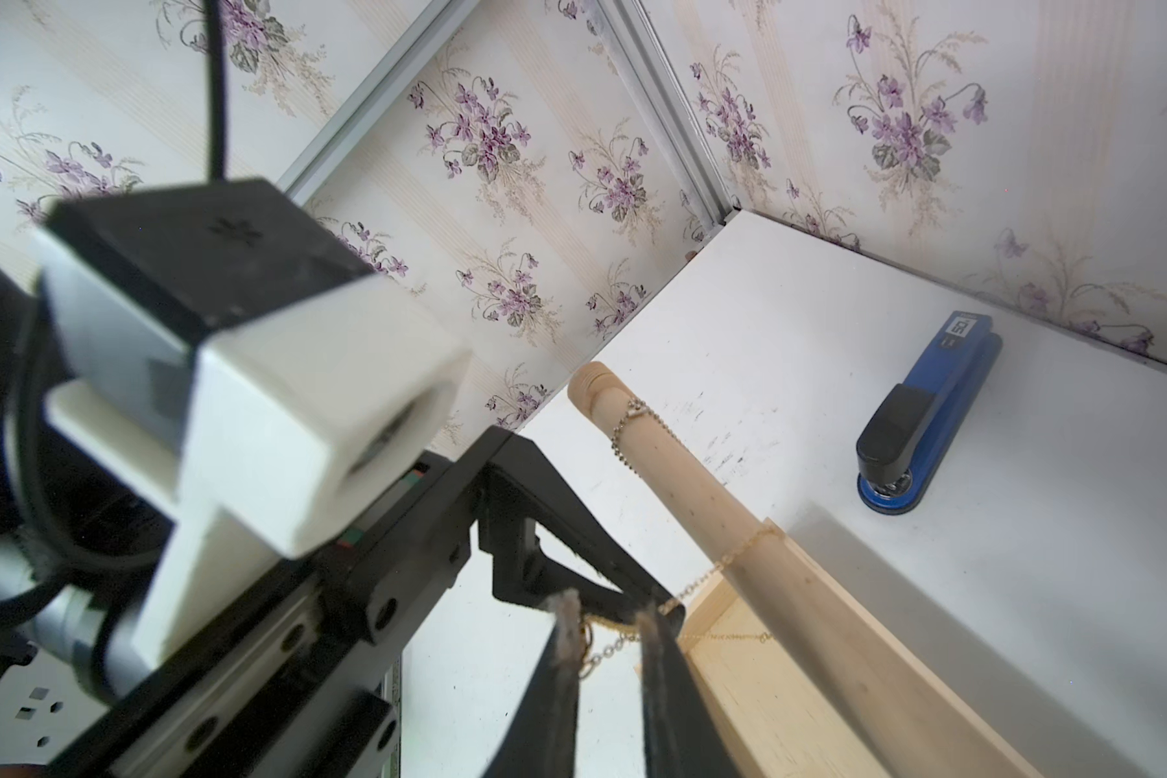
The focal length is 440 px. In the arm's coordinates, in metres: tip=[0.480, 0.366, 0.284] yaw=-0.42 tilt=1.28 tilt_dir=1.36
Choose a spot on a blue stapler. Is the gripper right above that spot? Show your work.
Blue stapler: pixel (905, 439)
Where the gripper would land: (603, 635)
Gap right in the picture ~ 0.090 m
Gap up in the picture ~ 0.147 m
Picture right, in the arm's axes = (cos(yaw), sin(yaw)) = (cos(-0.42), sin(-0.42)) = (0.913, -0.408)
Picture up, in the arm's axes = (-sin(yaw), cos(yaw)) = (0.408, 0.913)
Move = gap right * picture right + gap up * picture up = 0.090 * (0.913, -0.408) + 0.147 * (0.408, 0.913) = (0.142, 0.097) m
Target = tip + move = (0.480, 0.366) + (0.142, 0.097) = (0.622, 0.463) m
Length of the move = sqrt(0.142**2 + 0.097**2) = 0.172 m
Lined up (within 0.02 m)? 0.172 >= 0.02, so no
